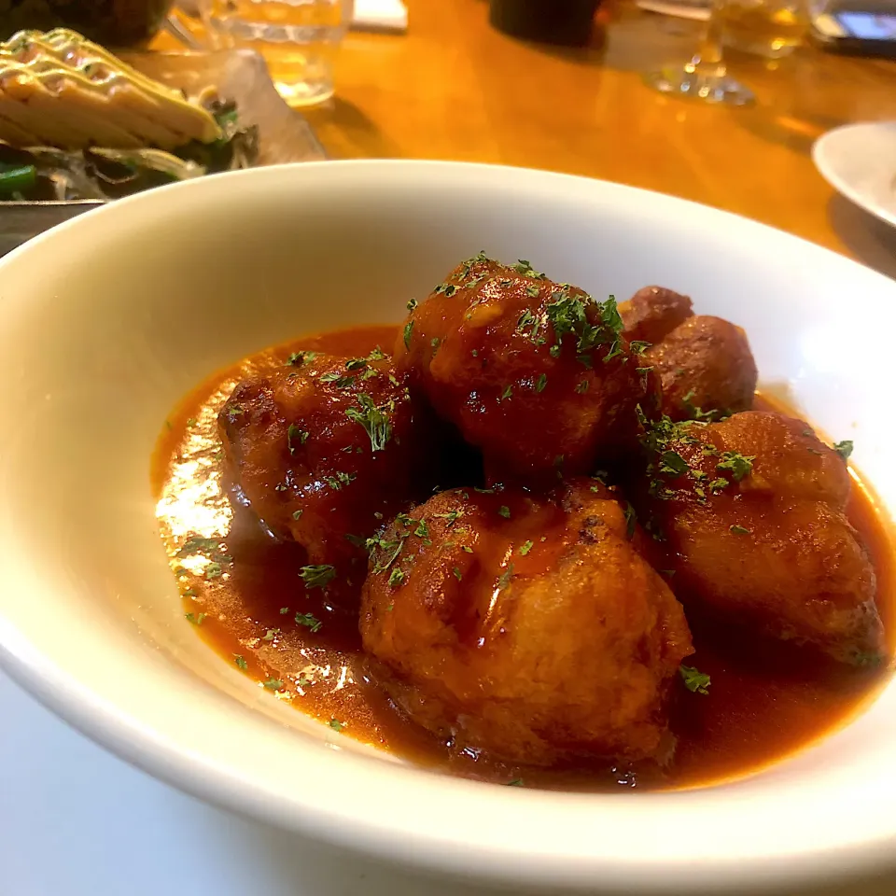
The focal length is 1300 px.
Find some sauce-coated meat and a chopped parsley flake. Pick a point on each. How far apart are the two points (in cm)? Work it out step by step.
Sauce-coated meat: pixel (525, 625), depth ≈ 18.9 cm
Chopped parsley flake: pixel (371, 422), depth ≈ 22.0 cm
Offset across the image ≈ 3.9 cm
Depth offset = 22.0 - 18.9 = 3.1 cm
Total distance = sqrt(offset across the image^2 + depth offset^2) = sqrt(3.9^2 + 3.1^2) = 5.0 cm
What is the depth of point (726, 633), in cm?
22.2
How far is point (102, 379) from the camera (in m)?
0.243
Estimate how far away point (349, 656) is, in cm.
21.5
